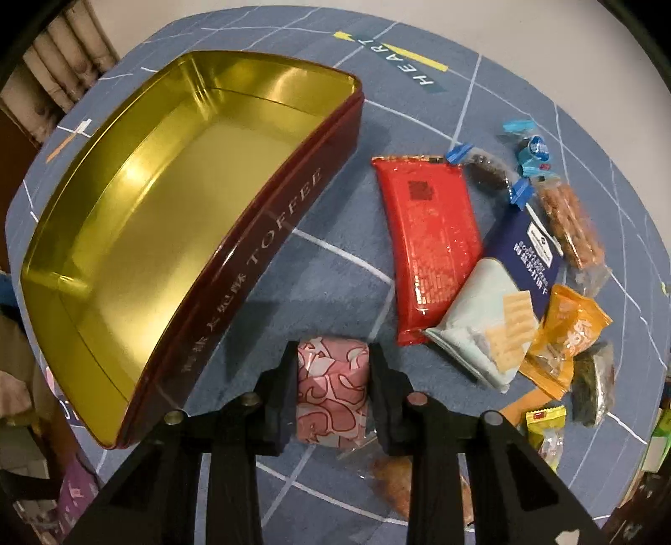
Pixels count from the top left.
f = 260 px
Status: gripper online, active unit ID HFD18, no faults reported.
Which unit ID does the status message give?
The active unit ID is HFD18.
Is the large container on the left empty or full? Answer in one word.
Empty
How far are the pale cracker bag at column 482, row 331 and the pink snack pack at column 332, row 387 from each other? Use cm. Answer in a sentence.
The pale cracker bag at column 482, row 331 and the pink snack pack at column 332, row 387 are 7.1 cm apart.
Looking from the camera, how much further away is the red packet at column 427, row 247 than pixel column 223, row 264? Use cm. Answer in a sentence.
Seen from the camera, the red packet at column 427, row 247 lies further off than pixel column 223, row 264 by about 3.3 cm.
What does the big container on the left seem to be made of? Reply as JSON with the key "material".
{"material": "metal"}
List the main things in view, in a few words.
Gold tin, assorted snack packets, round table, black gripper
